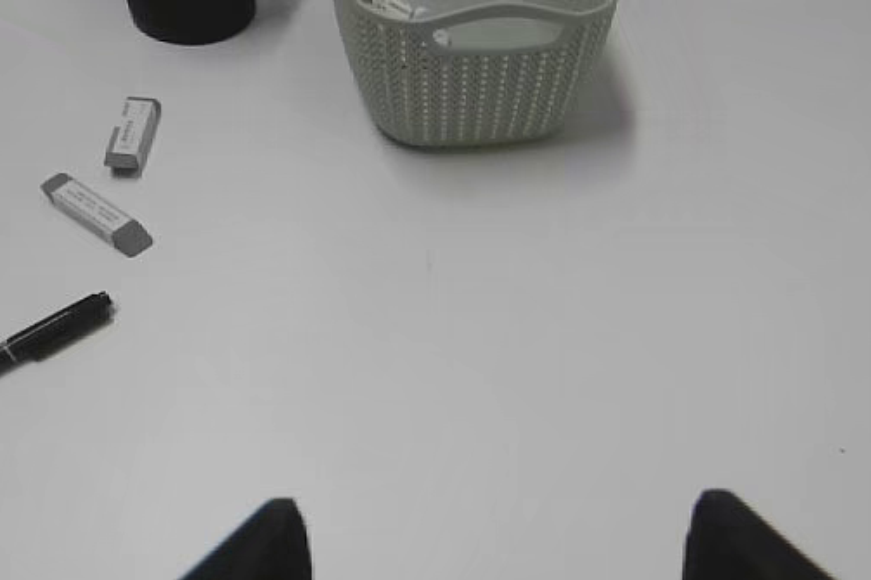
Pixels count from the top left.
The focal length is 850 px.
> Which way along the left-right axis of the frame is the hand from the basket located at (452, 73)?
right
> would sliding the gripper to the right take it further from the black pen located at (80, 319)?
yes
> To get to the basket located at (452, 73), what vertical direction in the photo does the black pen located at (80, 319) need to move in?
up
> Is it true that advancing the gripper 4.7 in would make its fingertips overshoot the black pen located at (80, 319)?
no
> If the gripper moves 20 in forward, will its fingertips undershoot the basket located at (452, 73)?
no
